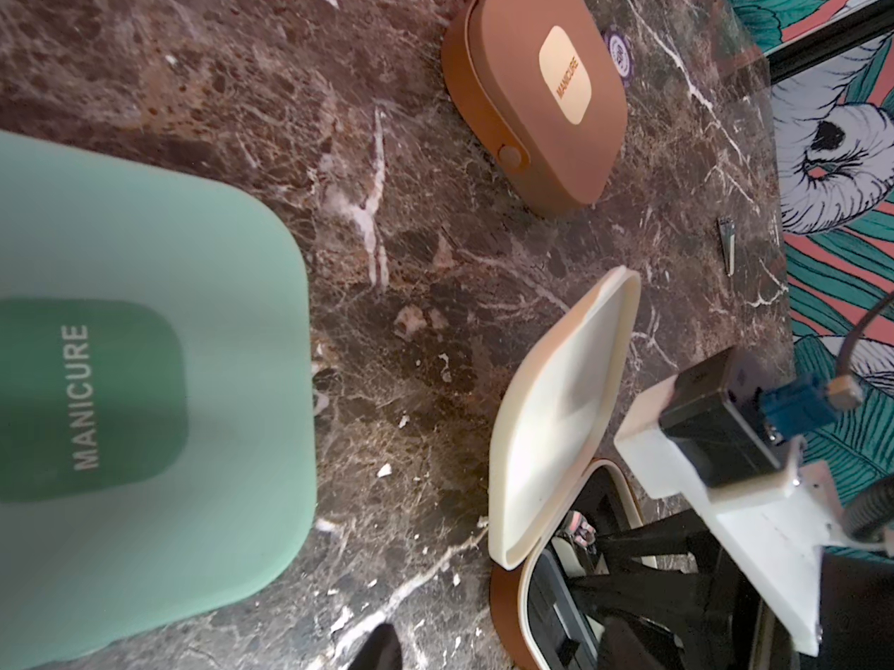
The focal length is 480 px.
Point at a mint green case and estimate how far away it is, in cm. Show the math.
Pixel: (50, 406)
Endpoints: (73, 149), (73, 656)
Span in pixels = 656 - 149 = 507 px
Actual span: about 10.5 cm
Distance from the camera = focal length * actual span / span in pixels = 480 * 10.5 / 507 = 9.9 cm
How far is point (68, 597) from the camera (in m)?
0.102
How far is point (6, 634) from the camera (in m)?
0.095
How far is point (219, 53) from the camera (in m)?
0.157
